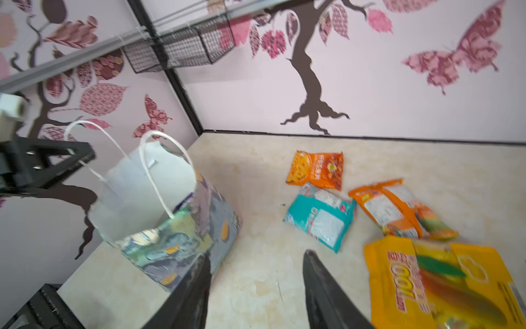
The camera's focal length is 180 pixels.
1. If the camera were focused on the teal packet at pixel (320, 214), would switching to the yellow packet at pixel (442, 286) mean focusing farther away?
No
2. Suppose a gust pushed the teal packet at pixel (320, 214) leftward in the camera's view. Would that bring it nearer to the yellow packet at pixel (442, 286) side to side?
No
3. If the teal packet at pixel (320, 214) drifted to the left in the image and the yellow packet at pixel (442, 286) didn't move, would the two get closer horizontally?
No
